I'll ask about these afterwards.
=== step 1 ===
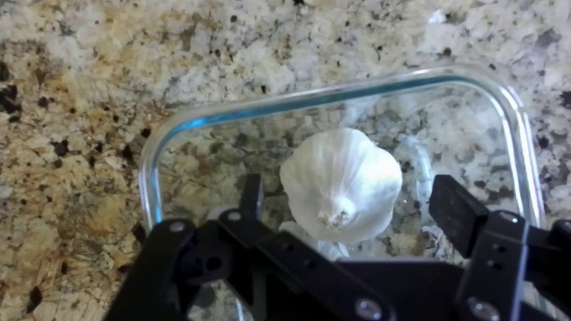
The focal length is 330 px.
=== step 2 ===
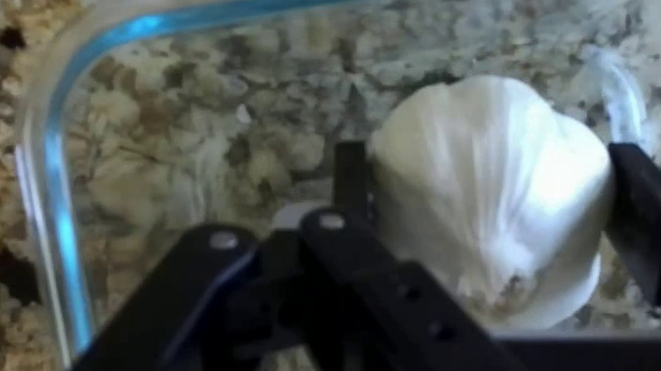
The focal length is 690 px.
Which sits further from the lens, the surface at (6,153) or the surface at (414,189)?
The surface at (6,153)
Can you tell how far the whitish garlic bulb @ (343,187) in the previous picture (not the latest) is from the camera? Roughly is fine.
16 centimetres
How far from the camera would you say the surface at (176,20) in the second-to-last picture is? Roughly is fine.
21 centimetres
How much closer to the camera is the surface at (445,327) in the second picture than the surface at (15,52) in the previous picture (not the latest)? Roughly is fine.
13 centimetres
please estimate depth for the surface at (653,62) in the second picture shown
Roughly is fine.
19 centimetres
